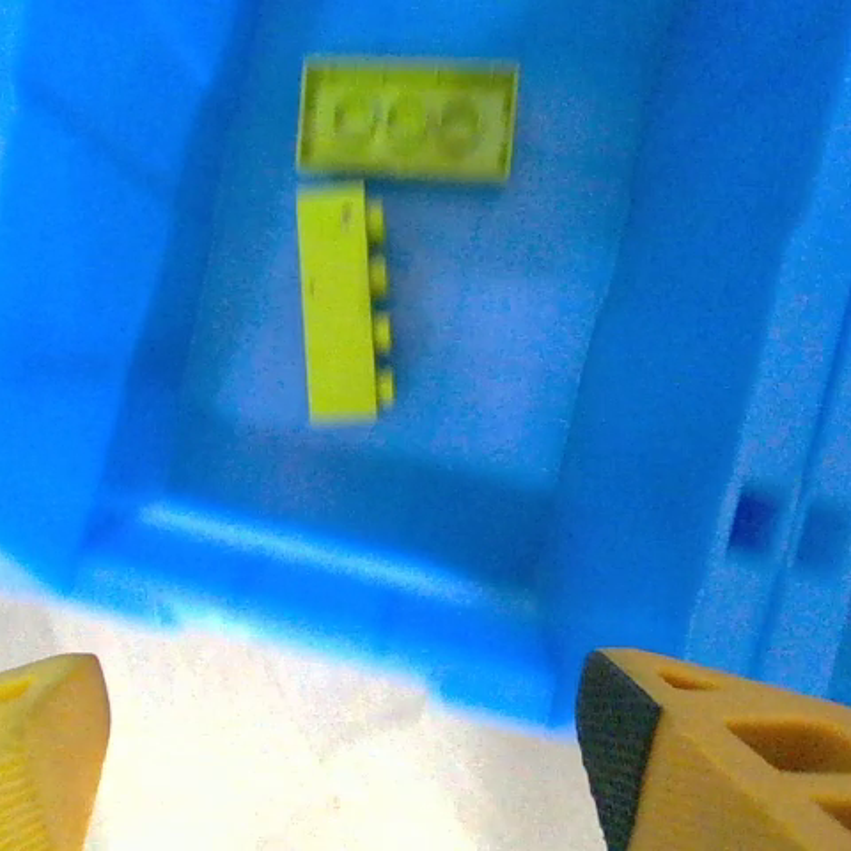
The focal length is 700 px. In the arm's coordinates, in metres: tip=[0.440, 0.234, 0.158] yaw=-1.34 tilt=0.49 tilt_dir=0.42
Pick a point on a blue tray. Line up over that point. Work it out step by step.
Blue tray: at (39, 376)
Where the gripper would land: (380, 543)
Offset right in the image ≈ -0.070 m
Offset up in the image ≈ 0.048 m
Image right, in the arm's axes = (cos(yaw), sin(yaw)) = (cos(-1.34), sin(-1.34)) = (0.229, -0.973)
Image up, in the arm's axes = (-sin(yaw), cos(yaw)) = (0.973, 0.229)
Move = offset right × image right + offset up × image up = -0.070 × (0.229, -0.973) + 0.048 × (0.973, 0.229) = (0.031, 0.079) m
Target = tip + move = (0.440, 0.234) + (0.031, 0.079) = (0.471, 0.313) m
Length of the move = √(0.031² + 0.079²) = 0.085 m
Lined up before moving (within 0.02 m)? 0.085 ≥ 0.02, so no
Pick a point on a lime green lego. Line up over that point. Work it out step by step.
Lime green lego: at (398, 119)
Where the gripper would land: (380, 543)
Offset right in the image ≈ 0.007 m
Offset up in the image ≈ 0.132 m
Image right, in the arm's axes = (cos(yaw), sin(yaw)) = (cos(-1.34), sin(-1.34)) = (0.229, -0.973)
Image up, in the arm's axes = (-sin(yaw), cos(yaw)) = (0.973, 0.229)
Move = offset right × image right + offset up × image up = 0.007 × (0.229, -0.973) + 0.132 × (0.973, 0.229) = (0.130, 0.023) m
Target = tip + move = (0.440, 0.234) + (0.130, 0.023) = (0.570, 0.257) m
Length of the move = √(0.130² + 0.023²) = 0.132 m
Lined up before moving (within 0.02 m)? 0.132 ≥ 0.02, so no
